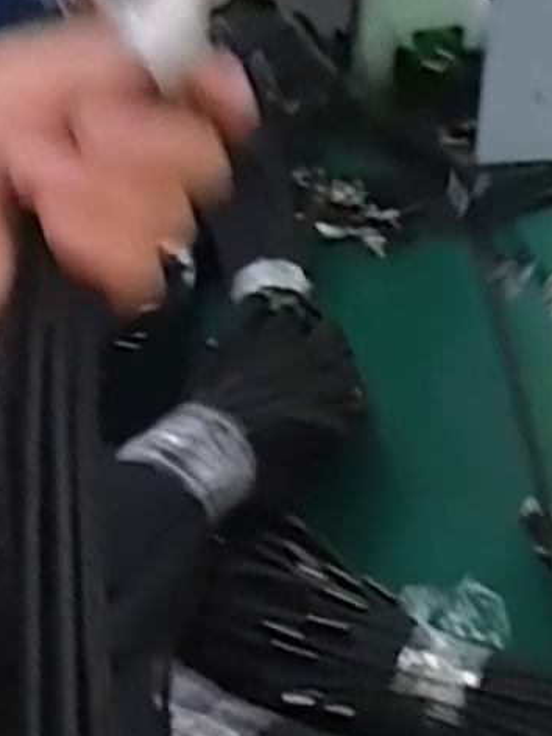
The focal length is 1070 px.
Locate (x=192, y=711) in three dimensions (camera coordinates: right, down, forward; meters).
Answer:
(-0.032, 0.133, 0.411)

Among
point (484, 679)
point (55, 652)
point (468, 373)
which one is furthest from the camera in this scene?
point (468, 373)

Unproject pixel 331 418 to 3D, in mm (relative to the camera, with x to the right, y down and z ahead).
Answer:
(27, 24, 504)

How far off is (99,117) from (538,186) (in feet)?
2.368

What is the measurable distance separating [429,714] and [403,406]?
0.945ft

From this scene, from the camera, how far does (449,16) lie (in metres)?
1.067

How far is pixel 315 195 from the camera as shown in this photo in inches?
36.56

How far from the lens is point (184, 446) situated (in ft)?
1.493

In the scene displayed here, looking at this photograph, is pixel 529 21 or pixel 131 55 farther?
pixel 529 21

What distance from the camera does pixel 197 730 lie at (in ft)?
1.329

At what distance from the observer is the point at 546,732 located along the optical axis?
16.06 inches

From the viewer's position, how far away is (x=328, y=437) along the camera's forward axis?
0.505m

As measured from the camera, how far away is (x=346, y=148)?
3.362 ft

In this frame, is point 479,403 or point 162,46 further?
point 479,403

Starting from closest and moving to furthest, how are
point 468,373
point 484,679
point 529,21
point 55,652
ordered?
point 55,652 < point 484,679 < point 468,373 < point 529,21

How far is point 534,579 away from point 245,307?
10.01 inches

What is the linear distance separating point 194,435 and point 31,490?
192 mm

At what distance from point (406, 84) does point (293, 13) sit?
256 millimetres

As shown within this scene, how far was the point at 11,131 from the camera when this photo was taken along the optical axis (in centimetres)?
26.7

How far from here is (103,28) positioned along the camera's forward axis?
278 mm

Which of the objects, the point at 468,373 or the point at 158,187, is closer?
the point at 158,187

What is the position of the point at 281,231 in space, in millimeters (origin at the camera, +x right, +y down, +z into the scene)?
(6, -110, 872)

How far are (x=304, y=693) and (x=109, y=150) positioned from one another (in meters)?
0.257
